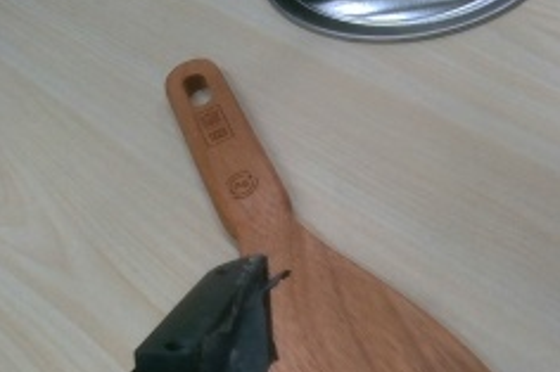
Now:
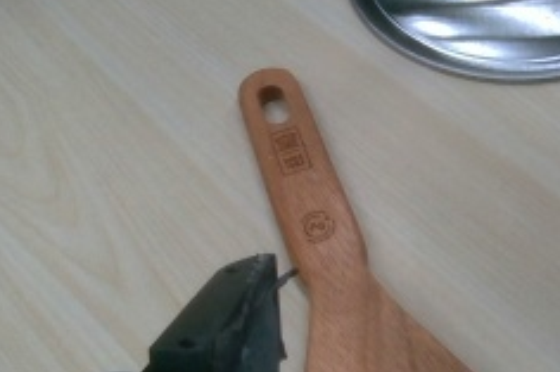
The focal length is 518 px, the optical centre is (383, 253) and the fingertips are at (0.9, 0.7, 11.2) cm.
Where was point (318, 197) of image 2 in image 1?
[241, 160]
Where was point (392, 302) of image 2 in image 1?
[315, 239]
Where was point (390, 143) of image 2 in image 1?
[308, 108]
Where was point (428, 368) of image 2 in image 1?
[352, 291]
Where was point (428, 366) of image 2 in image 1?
[352, 289]
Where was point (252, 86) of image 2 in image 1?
[177, 77]
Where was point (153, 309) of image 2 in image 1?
[97, 282]
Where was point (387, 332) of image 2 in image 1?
[312, 266]
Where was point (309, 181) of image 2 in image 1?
[232, 148]
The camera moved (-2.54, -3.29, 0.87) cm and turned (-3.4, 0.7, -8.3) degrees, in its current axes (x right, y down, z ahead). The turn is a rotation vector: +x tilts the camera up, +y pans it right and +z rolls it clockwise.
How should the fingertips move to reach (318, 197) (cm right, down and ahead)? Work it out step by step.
In image 1: (241, 160)
Lens distortion: small
With the camera's turn undone = (241, 160) rotated by (3.4, -0.7, 8.3) degrees = (250, 107)
Disparity in y = 107 - 197 = -90 px
Pixels from centre = 107 - 253 = -146 px
Depth = (focal length * move down - pixels from centre * move ahead) / disparity = (518 * (-3.29) - (-146) * 0.87) / (-90) = (-1704.22 - (-127.02)) / (-90) = -1577.2 / (-90) = 17.5 cm
Right of the camera = (x - centre x) * depth / focal length = (318 - 383) * 17.5 / 518 = -2.2 cm
Down from the camera = (y - centre y) * depth / focal length = (197 - 253) * 17.5 / 518 = -1.9 cm
From the fingertips = (right, down, depth) - fingertips = (-2.2, -1.9, 17.5) - (0.9, 0.7, 11.2) = (-3.1, -2.6, 6.3) cm
If I closed now, would that point be between the fingertips? no
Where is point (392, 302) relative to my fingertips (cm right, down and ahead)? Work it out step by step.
In image 1: (315, 239)
Lens distortion: small
With the camera's turn undone = (315, 239) rotated by (3.4, -0.7, 8.3) degrees = (313, 198)
Disparity in y = 198 - 302 = -104 px
Pixels from centre = 198 - 253 = -55 px
Depth = (focal length * move down - pixels from centre * move ahead) / disparity = (518 * (-3.29) - (-55) * 0.87) / (-104) = (-1704.22 - (-47.85)) / (-104) = -1656.37 / (-104) = 15.9 cm
Right of the camera = (x - centre x) * depth / focal length = (392 - 383) * 15.9 / 518 = 0.3 cm
Down from the camera = (y - centre y) * depth / focal length = (302 - 253) * 15.9 / 518 = 1.5 cm
From the fingertips = (right, down, depth) - fingertips = (0.3, 1.5, 15.9) - (0.9, 0.7, 11.2) = (-0.6, 0.8, 4.7) cm
If I closed now, would that point be between the fingertips? no
